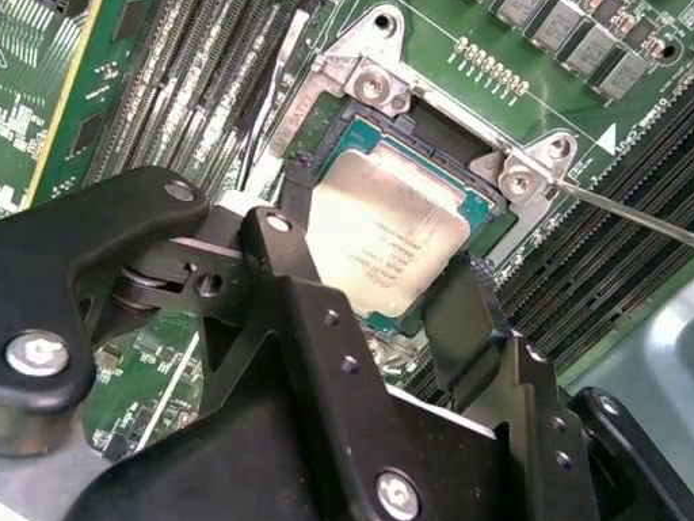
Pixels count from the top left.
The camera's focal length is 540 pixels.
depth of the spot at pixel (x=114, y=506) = 5 centimeters.
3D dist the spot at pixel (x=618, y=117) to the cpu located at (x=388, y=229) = 7 centimeters.
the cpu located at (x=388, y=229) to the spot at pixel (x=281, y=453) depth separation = 8 centimeters.
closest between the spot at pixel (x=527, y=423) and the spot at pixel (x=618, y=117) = The spot at pixel (x=527, y=423).
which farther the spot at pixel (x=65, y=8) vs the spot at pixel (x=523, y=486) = The spot at pixel (x=65, y=8).
